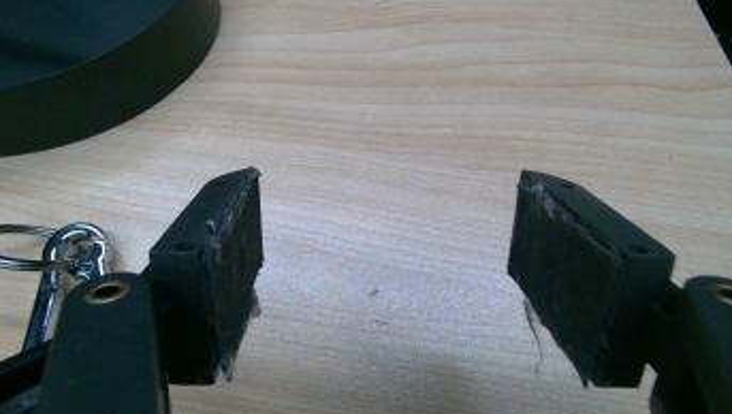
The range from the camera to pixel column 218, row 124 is 174 mm.
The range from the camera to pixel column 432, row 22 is 214 mm.
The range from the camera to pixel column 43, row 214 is 149 mm.
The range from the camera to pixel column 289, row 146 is 169 mm.
